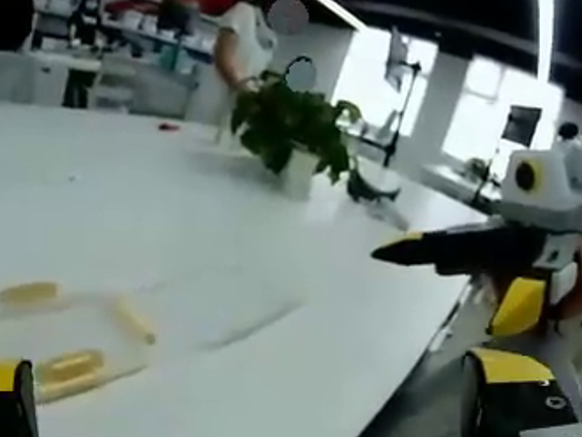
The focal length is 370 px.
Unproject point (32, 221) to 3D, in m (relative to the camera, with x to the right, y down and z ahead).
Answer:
(-0.344, 0.010, 0.417)

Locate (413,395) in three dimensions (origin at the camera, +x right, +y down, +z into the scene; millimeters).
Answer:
(143, 201, 377)

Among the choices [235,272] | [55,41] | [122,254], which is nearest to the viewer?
[122,254]

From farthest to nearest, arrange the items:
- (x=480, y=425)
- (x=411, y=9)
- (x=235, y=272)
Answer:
(x=411, y=9), (x=235, y=272), (x=480, y=425)

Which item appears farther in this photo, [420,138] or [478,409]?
[420,138]

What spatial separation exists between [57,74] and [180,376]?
9.646ft

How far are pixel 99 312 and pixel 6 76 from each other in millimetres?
1001

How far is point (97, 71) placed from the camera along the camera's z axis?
8.416ft

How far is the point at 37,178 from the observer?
529 millimetres

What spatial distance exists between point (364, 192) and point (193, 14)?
4.104m

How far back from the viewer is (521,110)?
2.715m

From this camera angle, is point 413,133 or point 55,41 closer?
point 55,41

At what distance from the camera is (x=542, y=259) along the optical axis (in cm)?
21.9

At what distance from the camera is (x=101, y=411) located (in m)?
0.233

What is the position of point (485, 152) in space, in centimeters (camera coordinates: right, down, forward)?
(280.4, -87.7, 477.9)

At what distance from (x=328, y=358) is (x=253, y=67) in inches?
62.58

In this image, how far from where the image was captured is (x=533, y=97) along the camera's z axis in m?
4.420

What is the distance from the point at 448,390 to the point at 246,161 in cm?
94.7

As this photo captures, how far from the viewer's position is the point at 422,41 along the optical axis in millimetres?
5066

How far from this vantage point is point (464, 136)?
4899 mm

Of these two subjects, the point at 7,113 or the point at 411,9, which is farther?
the point at 411,9

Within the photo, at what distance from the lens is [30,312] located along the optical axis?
28.4 centimetres

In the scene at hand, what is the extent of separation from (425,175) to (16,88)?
172.93 inches
